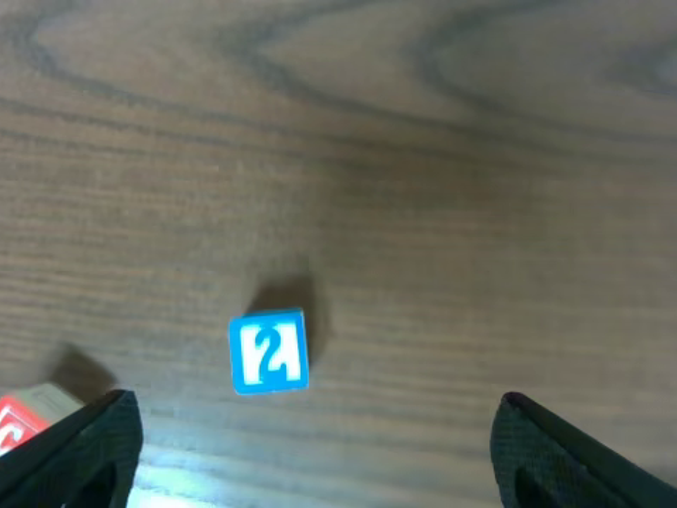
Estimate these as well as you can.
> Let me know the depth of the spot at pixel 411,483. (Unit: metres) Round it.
Its depth is about 0.21 metres.
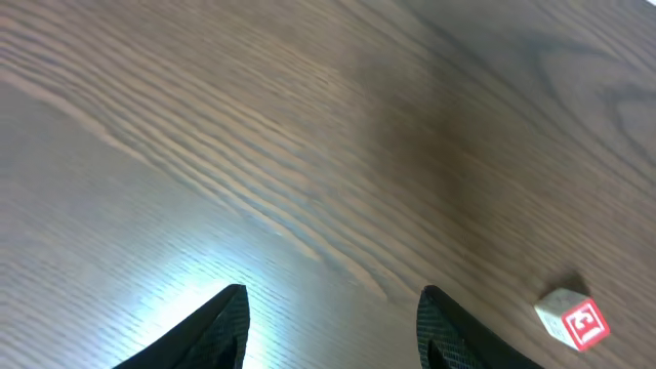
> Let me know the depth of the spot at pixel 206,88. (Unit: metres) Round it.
Its depth is about 0.27 metres.
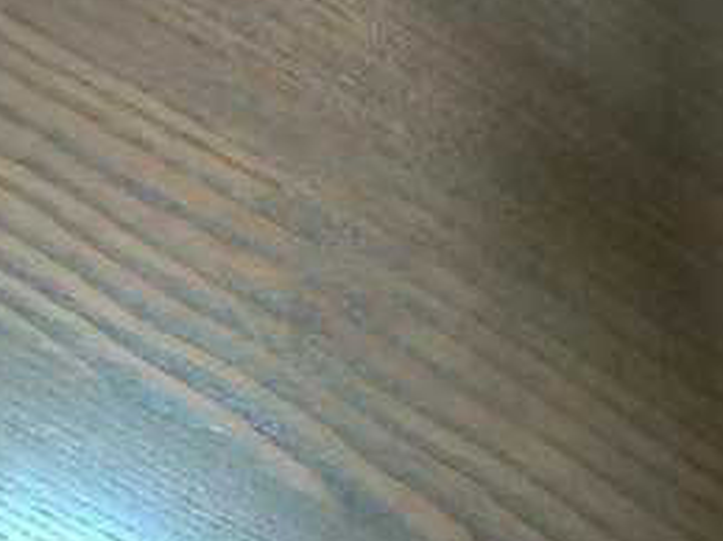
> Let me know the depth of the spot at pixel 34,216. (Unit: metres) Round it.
Its depth is about 0.27 metres.
